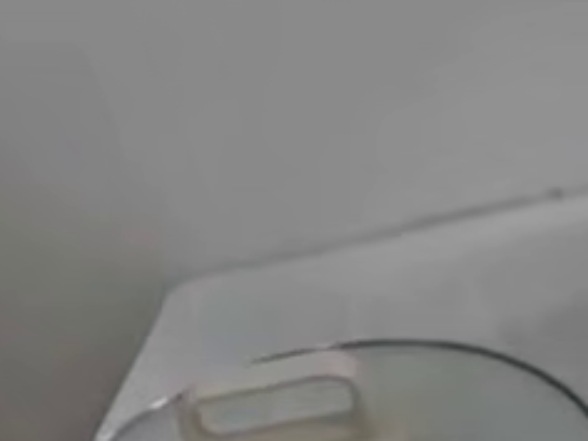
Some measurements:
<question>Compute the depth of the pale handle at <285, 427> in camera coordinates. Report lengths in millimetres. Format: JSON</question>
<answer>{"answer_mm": 376}</answer>
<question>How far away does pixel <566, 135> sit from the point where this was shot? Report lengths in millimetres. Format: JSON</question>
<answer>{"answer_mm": 659}</answer>
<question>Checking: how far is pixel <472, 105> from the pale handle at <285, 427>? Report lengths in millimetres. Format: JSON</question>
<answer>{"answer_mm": 363}</answer>
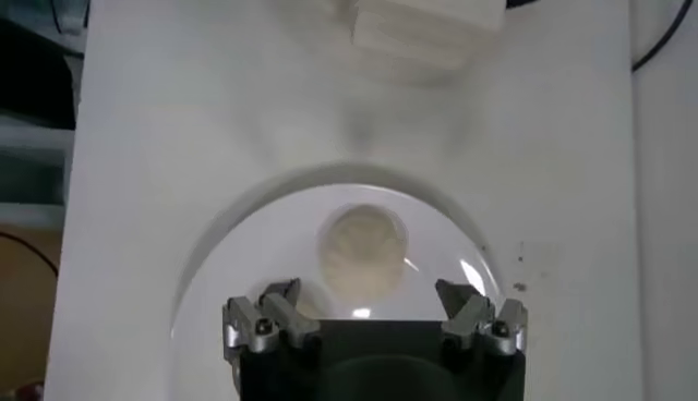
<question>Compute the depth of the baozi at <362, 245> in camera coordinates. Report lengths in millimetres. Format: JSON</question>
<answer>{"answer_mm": 344}</answer>
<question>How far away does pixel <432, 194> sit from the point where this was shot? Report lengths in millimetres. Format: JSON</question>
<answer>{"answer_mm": 373}</answer>
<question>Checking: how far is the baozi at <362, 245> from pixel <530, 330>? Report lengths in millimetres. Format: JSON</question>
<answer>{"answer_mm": 207}</answer>
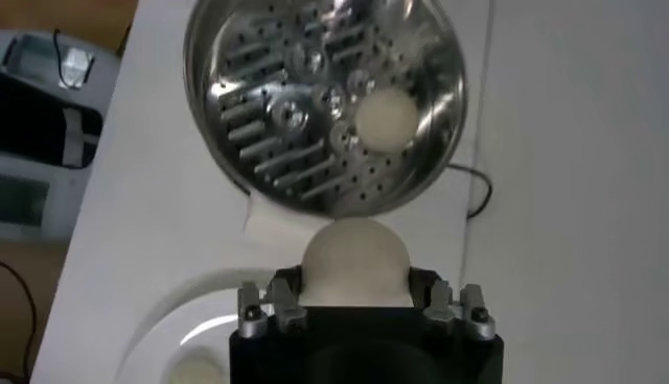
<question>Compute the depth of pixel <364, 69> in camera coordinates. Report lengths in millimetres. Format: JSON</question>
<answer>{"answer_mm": 426}</answer>
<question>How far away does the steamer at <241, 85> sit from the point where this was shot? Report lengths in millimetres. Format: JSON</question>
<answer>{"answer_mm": 388}</answer>
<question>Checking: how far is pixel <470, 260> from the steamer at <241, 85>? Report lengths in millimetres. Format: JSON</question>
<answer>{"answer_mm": 465}</answer>
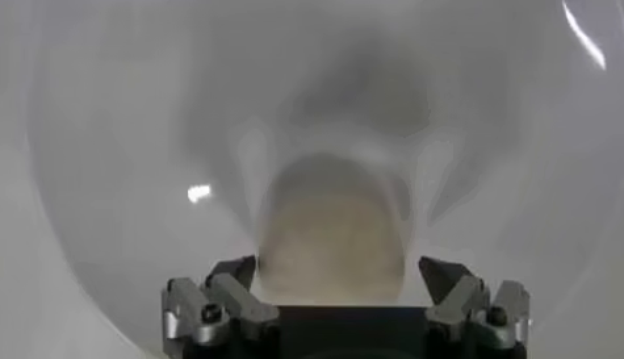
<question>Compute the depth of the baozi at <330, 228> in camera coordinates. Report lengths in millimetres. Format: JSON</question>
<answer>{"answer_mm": 246}</answer>
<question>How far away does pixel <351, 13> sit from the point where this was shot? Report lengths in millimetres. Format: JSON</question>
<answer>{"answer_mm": 228}</answer>
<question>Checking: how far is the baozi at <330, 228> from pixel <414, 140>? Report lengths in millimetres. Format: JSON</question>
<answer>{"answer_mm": 70}</answer>
